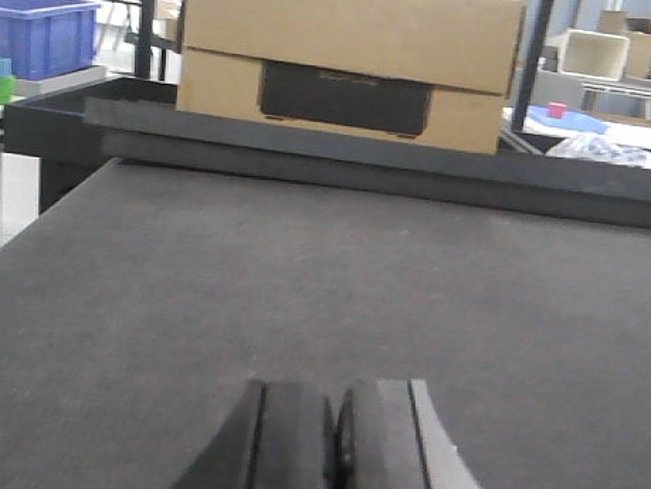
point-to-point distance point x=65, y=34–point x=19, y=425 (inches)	56.3
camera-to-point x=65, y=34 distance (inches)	64.3
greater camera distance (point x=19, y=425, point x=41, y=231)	point x=41, y=231
